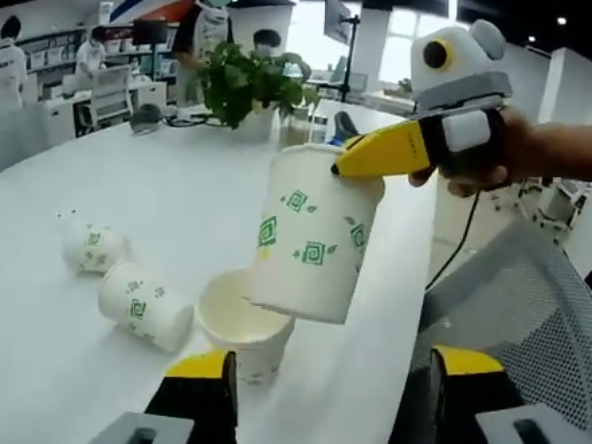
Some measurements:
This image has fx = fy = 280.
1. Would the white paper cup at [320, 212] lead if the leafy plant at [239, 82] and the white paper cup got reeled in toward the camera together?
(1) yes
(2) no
1
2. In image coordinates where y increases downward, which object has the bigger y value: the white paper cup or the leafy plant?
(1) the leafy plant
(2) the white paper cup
2
